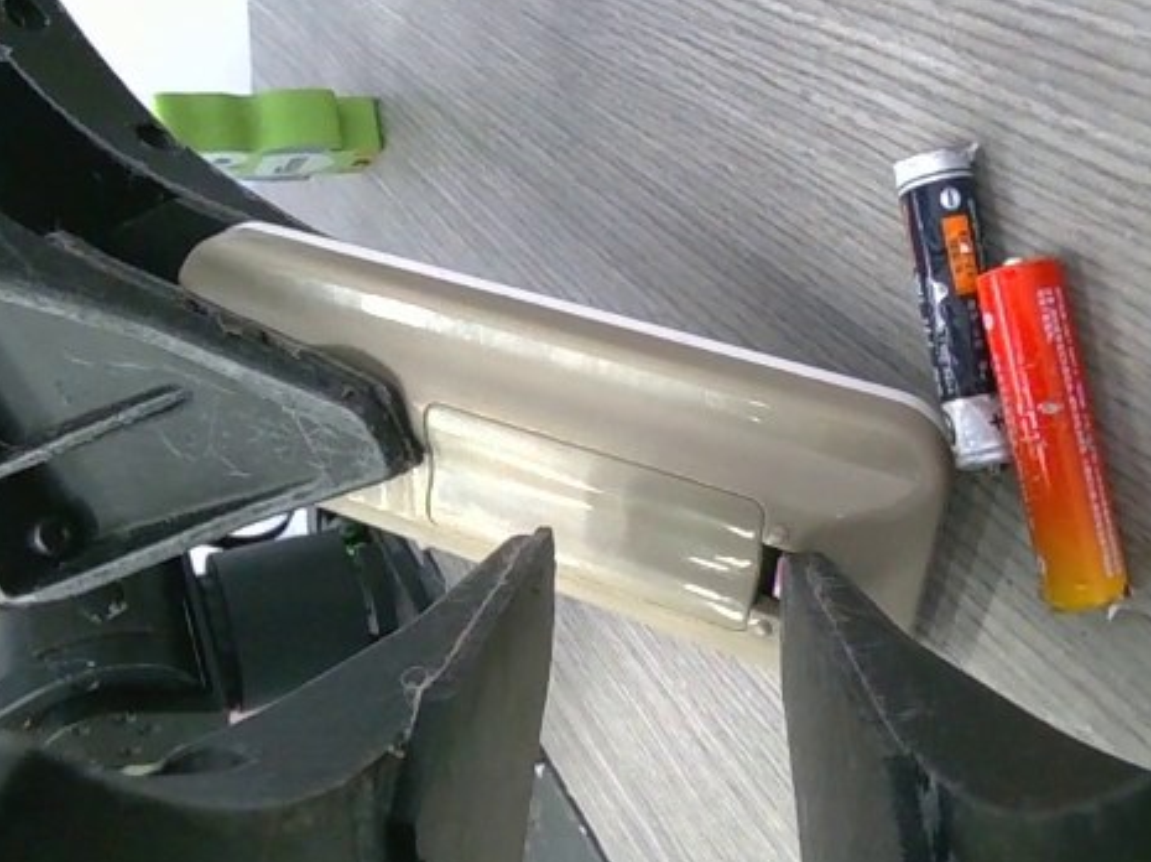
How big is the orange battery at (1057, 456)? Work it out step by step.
Physical size: about 4.3 cm
Edges: (1014, 260), (1091, 608)
Apparent size = sqrt((1091 - 1014)^2 + (608 - 260)^2) = 356 px
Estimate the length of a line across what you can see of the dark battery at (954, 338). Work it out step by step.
Physical size: about 4.2 cm
Edges: (931, 151), (971, 468)
Apparent size = sqrt((971 - 931)^2 + (468 - 151)^2) = 320 px
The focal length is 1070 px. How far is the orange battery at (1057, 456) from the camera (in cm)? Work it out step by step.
Distance from the camera = focal length * physical size / apparent size = 1070 * 4.3 / 356 = 12.9 cm
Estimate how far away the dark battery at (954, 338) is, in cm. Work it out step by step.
Distance from the camera = focal length * physical size / apparent size = 1070 * 4.2 / 320 = 14.0 cm
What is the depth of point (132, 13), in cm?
53.0
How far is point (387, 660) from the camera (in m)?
0.098
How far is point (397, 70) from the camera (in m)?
0.334
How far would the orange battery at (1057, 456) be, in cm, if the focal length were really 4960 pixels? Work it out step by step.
Distance from the camera = focal length * physical size / apparent size = 4960 * 4.3 / 356 = 59.9 cm
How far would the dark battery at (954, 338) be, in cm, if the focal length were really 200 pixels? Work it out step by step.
Distance from the camera = focal length * physical size / apparent size = 200 * 4.2 / 320 = 2.6 cm
